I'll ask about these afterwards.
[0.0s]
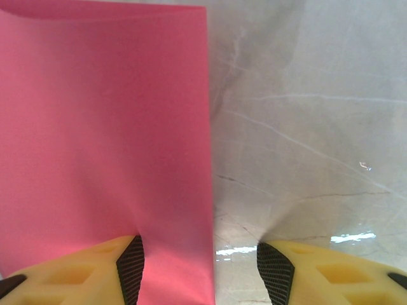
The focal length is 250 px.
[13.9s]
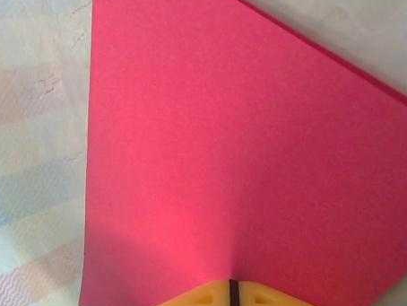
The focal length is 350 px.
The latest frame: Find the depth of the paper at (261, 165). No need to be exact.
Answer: Around 3 inches.
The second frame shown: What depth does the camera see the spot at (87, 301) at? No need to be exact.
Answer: Around 8 inches.
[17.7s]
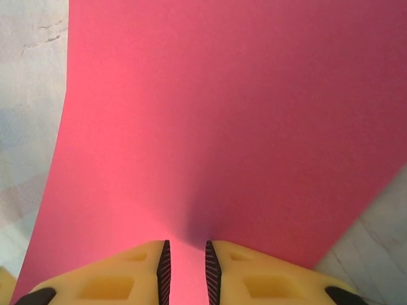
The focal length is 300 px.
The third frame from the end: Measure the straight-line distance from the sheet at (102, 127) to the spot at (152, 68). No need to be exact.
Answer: Around 1 inch.
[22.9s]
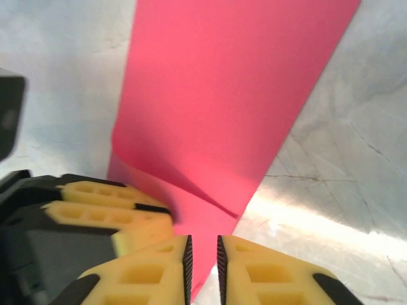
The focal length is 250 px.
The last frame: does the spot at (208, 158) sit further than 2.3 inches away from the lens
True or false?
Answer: True.
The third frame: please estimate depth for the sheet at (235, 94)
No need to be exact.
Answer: Around 3 inches.
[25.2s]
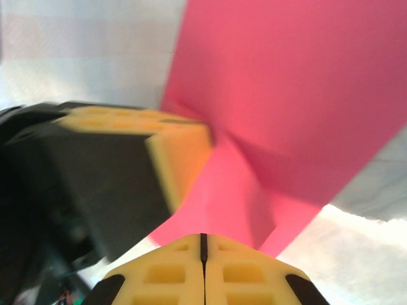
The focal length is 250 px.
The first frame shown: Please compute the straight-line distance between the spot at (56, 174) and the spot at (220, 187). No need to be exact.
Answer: Around 2 inches.
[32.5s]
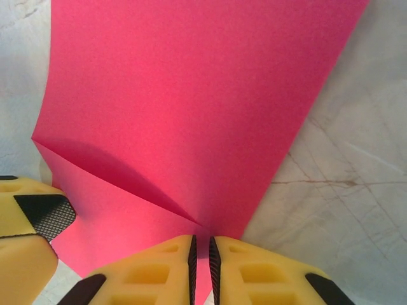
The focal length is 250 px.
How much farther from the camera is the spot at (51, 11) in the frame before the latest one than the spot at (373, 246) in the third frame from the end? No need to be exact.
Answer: 4 inches.
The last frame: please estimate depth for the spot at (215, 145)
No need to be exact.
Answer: Around 3 inches.
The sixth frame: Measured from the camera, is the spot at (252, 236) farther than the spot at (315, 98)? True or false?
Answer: True.
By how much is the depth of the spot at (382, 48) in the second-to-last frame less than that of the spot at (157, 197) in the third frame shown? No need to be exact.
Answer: 1 inch.
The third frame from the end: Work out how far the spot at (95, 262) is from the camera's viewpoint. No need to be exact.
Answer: Around 4 inches.
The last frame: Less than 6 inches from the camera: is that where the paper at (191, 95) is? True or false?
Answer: True.
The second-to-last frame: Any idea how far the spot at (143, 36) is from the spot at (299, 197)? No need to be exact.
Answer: Around 4 inches.
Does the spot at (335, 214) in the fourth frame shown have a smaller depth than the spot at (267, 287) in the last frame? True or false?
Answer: False.
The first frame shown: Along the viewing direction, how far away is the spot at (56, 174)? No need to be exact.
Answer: Around 3 inches.
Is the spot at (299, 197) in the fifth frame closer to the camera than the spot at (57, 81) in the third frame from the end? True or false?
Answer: True.
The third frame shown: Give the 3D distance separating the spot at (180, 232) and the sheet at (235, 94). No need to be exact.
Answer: Around 2 inches.
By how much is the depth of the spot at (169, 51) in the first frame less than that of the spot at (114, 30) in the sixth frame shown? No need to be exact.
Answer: 1 inch.
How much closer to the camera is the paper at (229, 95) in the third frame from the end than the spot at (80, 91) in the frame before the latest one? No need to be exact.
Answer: 3 inches.
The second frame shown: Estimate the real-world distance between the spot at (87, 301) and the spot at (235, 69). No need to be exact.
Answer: Around 7 inches.
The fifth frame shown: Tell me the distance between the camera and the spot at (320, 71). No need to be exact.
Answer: Around 3 inches.
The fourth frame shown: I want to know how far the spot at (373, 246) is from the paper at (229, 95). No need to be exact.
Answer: Around 3 inches.
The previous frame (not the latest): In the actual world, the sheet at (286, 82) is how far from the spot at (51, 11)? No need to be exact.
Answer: Around 7 inches.
